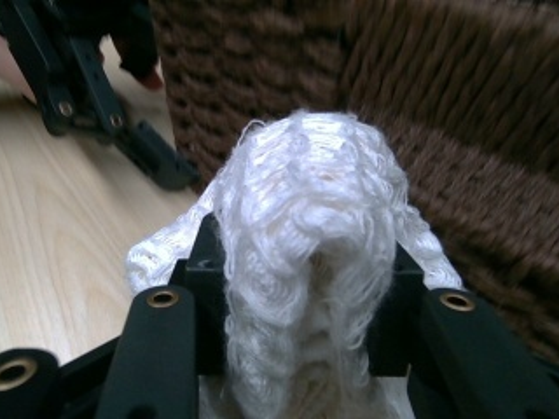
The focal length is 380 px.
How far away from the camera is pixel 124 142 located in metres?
0.18

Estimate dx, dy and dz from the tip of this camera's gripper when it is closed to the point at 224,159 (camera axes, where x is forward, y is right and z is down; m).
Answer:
(0.059, -0.025, -0.029)

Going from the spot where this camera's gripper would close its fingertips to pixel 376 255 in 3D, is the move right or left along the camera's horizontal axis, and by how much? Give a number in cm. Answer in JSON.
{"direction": "right", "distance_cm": 1.8}

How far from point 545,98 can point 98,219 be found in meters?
0.19

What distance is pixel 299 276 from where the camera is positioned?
69 millimetres

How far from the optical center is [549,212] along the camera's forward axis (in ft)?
0.30

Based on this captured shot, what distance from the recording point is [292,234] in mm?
67

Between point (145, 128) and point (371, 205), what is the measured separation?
0.472 ft

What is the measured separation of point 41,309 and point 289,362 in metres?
0.14

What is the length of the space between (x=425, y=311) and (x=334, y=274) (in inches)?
0.67

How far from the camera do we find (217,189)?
9.7cm

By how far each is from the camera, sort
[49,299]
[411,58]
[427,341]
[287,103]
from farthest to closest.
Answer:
[49,299] → [287,103] → [411,58] → [427,341]

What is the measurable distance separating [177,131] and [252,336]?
0.14 metres

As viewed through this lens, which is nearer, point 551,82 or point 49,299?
point 551,82

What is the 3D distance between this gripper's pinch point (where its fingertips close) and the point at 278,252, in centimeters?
4.5

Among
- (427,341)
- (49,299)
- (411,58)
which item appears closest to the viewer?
(427,341)

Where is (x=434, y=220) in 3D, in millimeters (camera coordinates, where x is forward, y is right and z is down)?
(95, 37, 3)

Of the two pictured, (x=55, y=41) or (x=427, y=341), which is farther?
(x=55, y=41)

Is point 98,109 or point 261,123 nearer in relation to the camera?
point 261,123

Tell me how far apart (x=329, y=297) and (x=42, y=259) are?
0.16 meters

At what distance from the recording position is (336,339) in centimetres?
7.5

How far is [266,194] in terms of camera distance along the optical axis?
74mm

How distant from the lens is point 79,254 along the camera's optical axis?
17.7cm

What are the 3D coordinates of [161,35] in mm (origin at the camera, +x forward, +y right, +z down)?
(149, -48, -70)

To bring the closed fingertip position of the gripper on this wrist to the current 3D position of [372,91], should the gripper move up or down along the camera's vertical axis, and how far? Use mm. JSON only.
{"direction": "up", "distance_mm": 37}

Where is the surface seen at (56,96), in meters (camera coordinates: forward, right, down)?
(0.164, -0.101, -0.051)

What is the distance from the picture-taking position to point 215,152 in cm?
17.3
